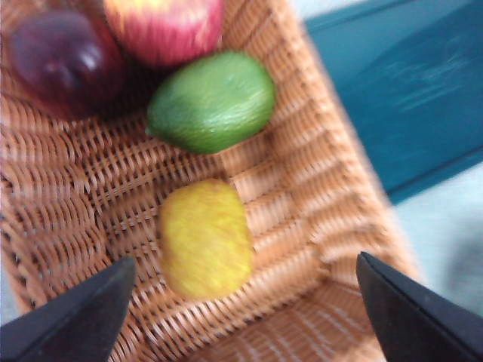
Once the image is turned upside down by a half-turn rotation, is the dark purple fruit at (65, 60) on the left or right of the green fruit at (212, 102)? Right
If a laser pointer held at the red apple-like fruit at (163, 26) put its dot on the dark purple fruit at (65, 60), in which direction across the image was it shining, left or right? Left
